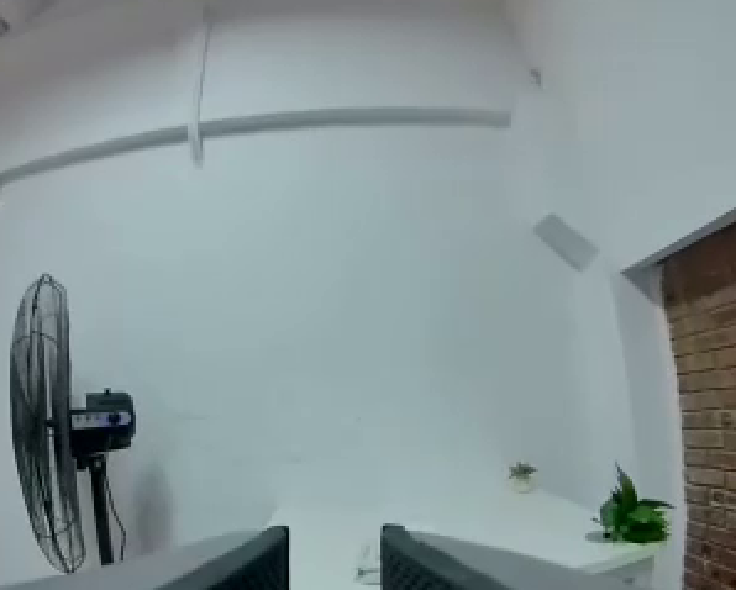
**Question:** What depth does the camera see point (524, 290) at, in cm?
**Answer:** ~122.9 centimetres

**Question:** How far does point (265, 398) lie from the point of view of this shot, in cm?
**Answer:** ~106.2 centimetres

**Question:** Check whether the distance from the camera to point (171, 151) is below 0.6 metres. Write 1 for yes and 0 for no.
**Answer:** 0

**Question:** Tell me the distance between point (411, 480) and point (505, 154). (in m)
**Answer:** ~1.217 metres

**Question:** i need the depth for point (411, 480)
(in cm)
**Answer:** ~102.1 centimetres

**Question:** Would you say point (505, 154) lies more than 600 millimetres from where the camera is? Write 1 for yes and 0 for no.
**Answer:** 1

